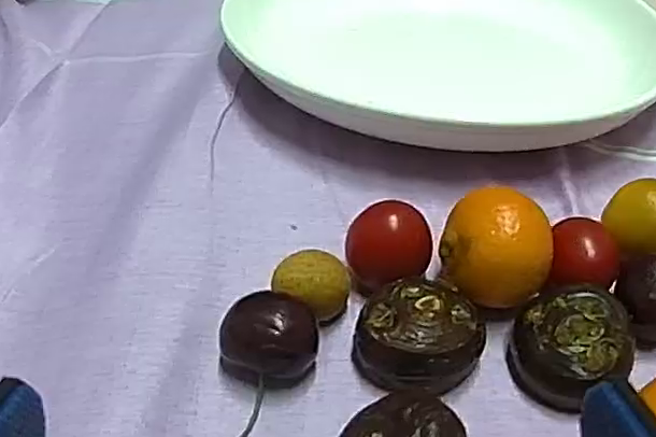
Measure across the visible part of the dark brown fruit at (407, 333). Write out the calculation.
Physical size ≈ 4.0 cm
Opposite edges: (355, 329), (485, 339)
Size in pixels = √((485 - 355)² + (339 - 329)²) = 130 px
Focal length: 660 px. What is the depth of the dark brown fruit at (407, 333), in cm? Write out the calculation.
Distance from the camera = focal length · physical size / size in pixels = 660 · 4.0 / 130 = 20.3 cm
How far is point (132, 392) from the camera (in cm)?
19.7
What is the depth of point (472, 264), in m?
0.21
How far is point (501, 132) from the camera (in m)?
0.26
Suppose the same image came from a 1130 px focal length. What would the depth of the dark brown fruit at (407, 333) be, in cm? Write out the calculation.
Distance from the camera = focal length · physical size / size in pixels = 1130 · 4.0 / 130 = 34.8 cm
